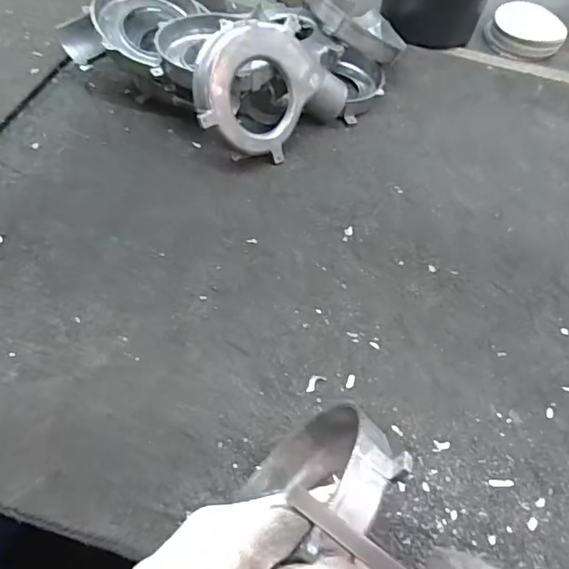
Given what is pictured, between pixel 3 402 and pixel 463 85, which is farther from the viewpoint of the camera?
pixel 463 85

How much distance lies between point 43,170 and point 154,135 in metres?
0.14

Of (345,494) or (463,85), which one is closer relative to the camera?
(345,494)

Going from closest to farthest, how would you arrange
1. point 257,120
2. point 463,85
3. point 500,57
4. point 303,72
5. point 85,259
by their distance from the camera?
point 85,259 → point 303,72 → point 257,120 → point 463,85 → point 500,57

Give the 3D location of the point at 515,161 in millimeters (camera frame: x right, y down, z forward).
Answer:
(312, -167, 668)

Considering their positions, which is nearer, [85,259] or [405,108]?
[85,259]

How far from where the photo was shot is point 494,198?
619 mm

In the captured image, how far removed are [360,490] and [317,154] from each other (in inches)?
18.66

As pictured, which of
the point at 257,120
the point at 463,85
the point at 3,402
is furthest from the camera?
the point at 463,85

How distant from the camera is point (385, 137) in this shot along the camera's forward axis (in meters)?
0.67

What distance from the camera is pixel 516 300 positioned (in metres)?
0.53

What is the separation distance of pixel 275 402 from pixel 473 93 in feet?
1.86

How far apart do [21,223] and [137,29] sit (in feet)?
1.10

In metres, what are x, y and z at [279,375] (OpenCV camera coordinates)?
(-0.005, 0.085, 0.460)

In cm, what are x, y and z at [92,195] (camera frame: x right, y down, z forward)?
(-22.2, -10.3, 57.5)

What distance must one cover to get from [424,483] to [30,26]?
0.84 m

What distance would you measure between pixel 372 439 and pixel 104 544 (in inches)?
9.28

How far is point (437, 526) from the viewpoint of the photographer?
15.60 inches

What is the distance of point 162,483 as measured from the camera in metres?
0.40

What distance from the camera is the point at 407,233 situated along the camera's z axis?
576 millimetres

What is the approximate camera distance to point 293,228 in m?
0.57

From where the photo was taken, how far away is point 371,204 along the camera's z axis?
1.945ft

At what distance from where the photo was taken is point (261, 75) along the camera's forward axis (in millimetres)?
592
